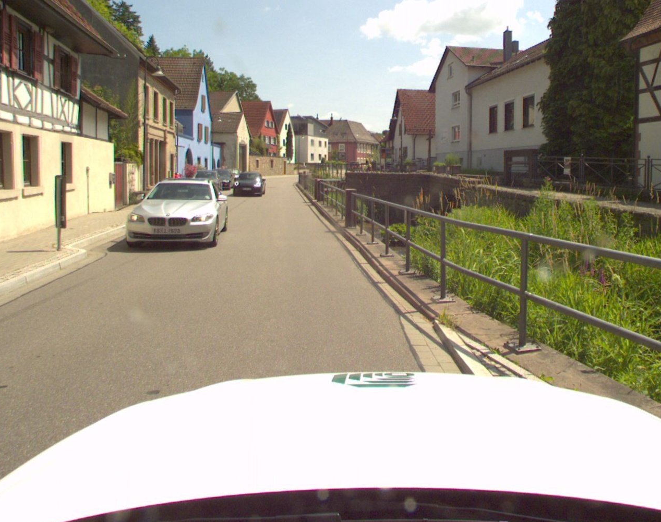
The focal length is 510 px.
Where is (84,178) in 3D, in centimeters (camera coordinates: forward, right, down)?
(1668, -787, -267)

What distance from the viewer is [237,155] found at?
198ft

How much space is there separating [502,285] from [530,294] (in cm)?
37

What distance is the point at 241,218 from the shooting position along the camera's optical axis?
718 inches

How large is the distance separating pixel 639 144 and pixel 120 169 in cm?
2099

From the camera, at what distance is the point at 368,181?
2410 cm

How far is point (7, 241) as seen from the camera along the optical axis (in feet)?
36.1

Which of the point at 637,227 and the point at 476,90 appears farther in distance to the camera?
the point at 476,90

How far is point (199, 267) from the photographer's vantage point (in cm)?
890

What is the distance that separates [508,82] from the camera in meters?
29.2

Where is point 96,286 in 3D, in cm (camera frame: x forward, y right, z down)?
(757, -328, 31)

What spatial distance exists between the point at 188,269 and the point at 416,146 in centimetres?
4475

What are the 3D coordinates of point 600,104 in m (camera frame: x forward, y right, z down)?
(20.04, 11.48, -6.51)

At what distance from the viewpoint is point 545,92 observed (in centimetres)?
2377

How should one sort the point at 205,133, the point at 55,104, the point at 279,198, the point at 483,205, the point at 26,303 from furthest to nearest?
the point at 205,133 → the point at 279,198 → the point at 55,104 → the point at 483,205 → the point at 26,303

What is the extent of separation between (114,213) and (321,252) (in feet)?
34.7

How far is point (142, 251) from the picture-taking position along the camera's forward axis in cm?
1064

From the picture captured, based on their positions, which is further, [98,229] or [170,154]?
[170,154]

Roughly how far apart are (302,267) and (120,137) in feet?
59.6

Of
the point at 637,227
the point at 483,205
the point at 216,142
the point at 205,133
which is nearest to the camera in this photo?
the point at 637,227

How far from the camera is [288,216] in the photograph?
19217 millimetres

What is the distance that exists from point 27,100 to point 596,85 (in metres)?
20.0

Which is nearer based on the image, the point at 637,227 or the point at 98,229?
the point at 637,227
